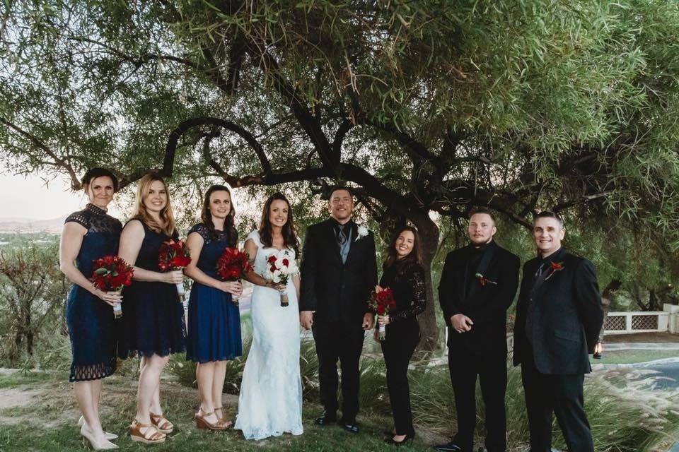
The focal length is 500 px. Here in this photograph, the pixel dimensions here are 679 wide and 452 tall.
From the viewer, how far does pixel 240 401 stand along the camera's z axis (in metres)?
4.48

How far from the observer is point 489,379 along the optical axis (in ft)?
13.6

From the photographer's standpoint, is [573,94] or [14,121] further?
[14,121]

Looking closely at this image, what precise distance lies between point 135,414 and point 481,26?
4567mm

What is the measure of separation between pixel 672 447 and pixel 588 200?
9.64 ft

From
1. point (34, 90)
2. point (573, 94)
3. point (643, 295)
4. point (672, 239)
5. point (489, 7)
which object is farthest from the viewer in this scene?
point (643, 295)

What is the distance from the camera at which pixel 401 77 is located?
3443 mm

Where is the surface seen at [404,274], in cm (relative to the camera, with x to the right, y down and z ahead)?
(58, 43, 450)

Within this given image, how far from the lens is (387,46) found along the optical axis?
3.05 meters

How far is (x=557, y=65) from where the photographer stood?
3.63 meters

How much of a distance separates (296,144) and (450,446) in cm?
537

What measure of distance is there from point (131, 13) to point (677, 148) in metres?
5.85

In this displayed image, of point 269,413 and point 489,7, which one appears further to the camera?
point 269,413

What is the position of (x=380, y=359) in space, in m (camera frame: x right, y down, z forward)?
(0.52, 1.68, 6.32)

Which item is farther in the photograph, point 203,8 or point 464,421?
point 464,421

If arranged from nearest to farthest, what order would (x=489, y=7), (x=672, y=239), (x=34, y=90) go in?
1. (x=489, y=7)
2. (x=34, y=90)
3. (x=672, y=239)

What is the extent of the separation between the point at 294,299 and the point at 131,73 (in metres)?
3.35

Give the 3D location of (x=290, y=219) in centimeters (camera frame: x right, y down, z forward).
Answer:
(-46, -6, 470)

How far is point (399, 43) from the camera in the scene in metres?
3.15

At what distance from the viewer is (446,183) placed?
7.18 m

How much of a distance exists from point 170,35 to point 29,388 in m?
4.61

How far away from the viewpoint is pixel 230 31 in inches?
146

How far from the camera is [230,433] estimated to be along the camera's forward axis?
4.37 meters
